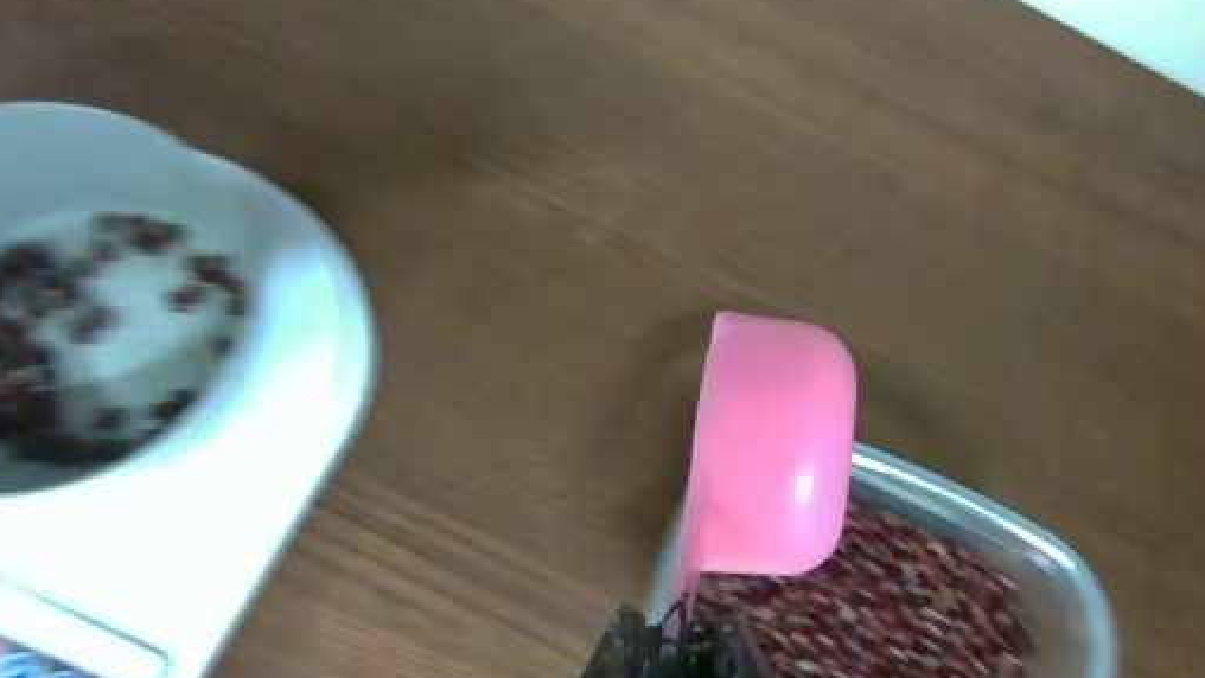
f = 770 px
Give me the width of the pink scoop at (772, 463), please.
2.3cm
